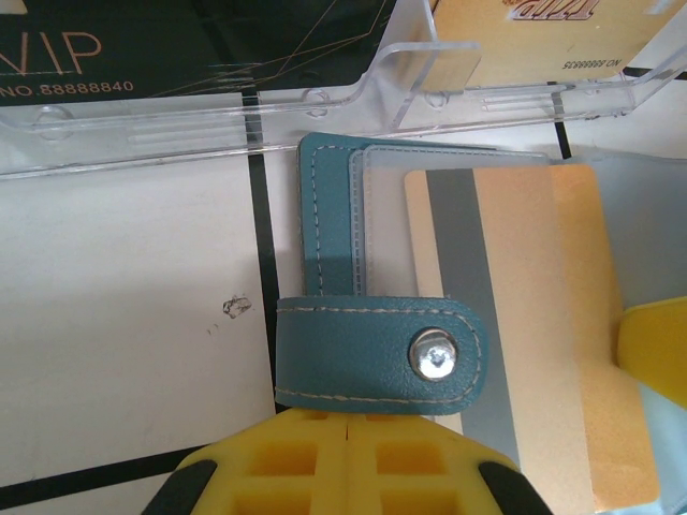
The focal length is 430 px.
How far is the gold card at (537,322) from me, looking through this camera? If something is missing from the image, reply 'missing'.
Answer: 0.108 m
Determine whether pixel (246,71) is located at a distance greater than 0.04 m from the camera.
Answer: yes
What's the depth of pixel (473,299) in this frame?
Answer: 0.105 m
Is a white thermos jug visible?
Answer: no
what is distance between the tabletop at (129,300) and pixel (268,100)
If something is missing from the image, reply 'missing'.
Answer: 0.059 m
Find the snap strap and give the pixel. If something is missing from the image, reply 'missing'.
Answer: (376,354)
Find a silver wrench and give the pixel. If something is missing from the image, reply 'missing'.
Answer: missing
